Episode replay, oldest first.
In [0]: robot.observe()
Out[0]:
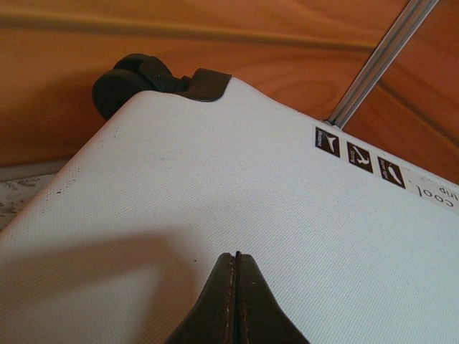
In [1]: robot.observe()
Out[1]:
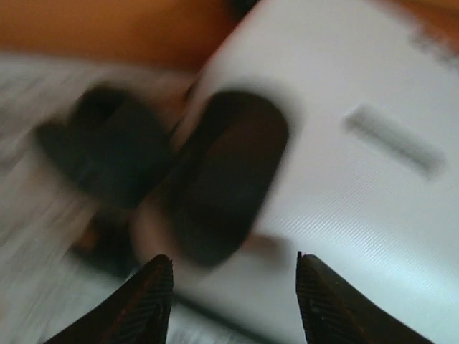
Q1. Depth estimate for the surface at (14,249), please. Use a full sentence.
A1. The distance from the camera to the surface at (14,249) comes out to 0.259 meters.

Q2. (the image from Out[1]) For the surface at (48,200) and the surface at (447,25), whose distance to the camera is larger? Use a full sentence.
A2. Between the surface at (447,25) and the surface at (48,200), the one that lies farther from the camera is the surface at (447,25).

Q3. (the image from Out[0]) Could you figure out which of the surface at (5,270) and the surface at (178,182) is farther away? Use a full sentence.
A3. Of the surface at (5,270) and the surface at (178,182), the one with the larger depth is the surface at (178,182).

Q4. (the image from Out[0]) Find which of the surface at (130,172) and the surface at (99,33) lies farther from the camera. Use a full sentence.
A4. Of the surface at (130,172) and the surface at (99,33), the one sitting further away is the surface at (99,33).

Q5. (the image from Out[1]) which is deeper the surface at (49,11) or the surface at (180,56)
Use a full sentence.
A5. For the surface at (49,11) versus the surface at (180,56), the deeper object is the surface at (180,56).

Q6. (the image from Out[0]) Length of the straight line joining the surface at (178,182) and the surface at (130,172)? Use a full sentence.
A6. The actual distance between the surface at (178,182) and the surface at (130,172) is close to 0.026 meters.

